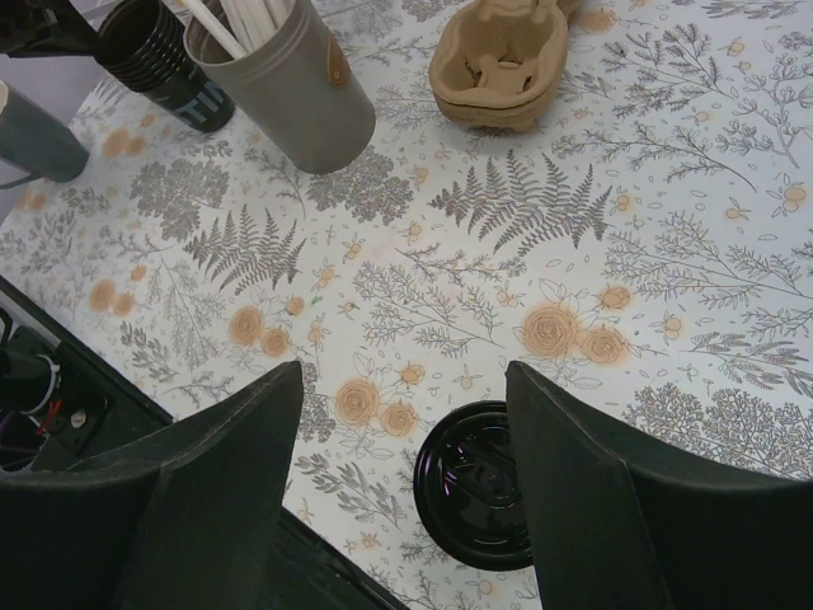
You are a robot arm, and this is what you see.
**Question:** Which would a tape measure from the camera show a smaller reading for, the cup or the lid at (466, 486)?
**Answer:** The lid.

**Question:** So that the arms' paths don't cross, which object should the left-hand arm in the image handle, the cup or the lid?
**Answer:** The cup.

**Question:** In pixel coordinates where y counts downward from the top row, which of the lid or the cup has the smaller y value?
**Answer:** The cup.

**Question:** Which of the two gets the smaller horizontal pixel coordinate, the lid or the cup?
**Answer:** The cup.

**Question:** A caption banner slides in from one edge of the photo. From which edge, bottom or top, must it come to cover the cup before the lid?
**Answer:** Top.

